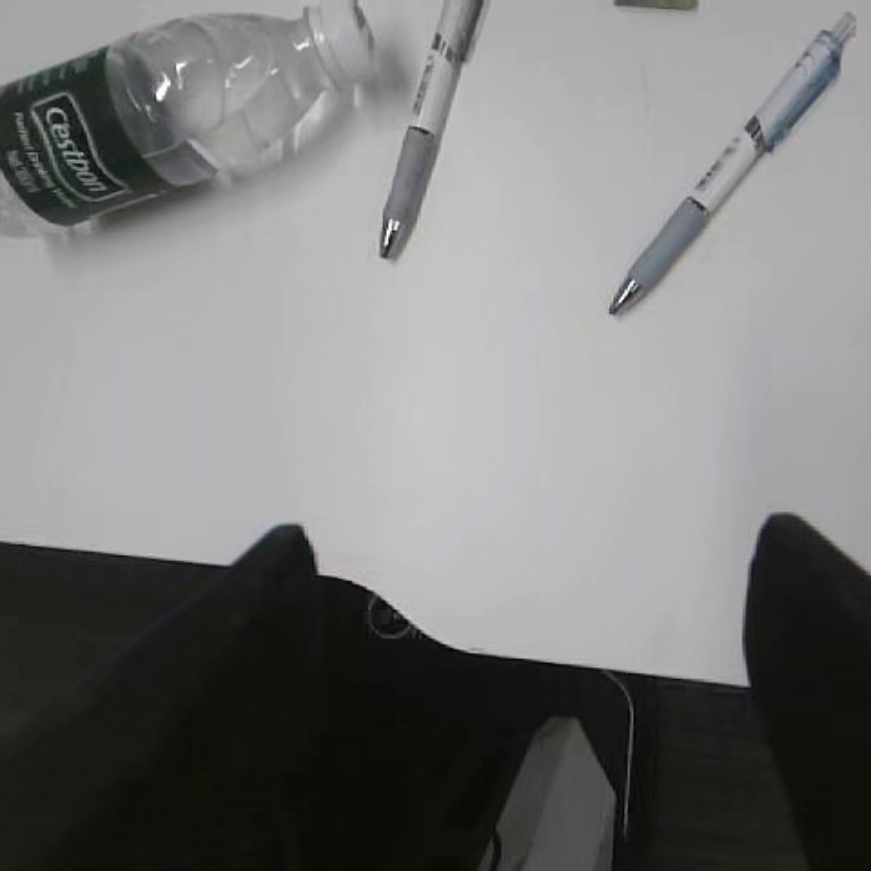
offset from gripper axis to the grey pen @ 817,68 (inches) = 4.5 to the right; 1.9 up
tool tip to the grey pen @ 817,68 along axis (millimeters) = 263
